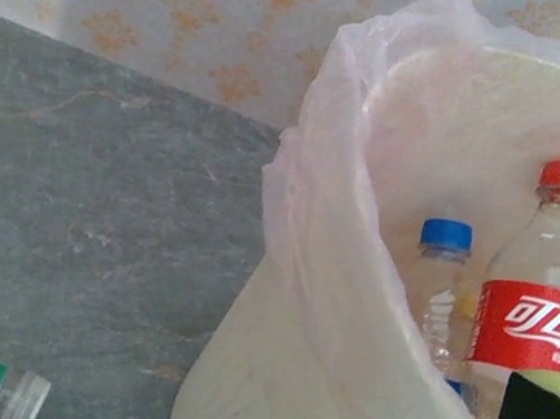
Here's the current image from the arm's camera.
Q1. From the camera's view, to catch the blue-cap bottle at pixel (444, 271) before it topples sideways into the cola bottle at pixel (545, 309), put the support on its left or right side?
A1. Right.

Q2. If an outpainting tool extended the scene outward past the blue-cap bottle at pixel (444, 271), away from the cola bottle at pixel (545, 309), which border would grow, left or right?
A2. Left.

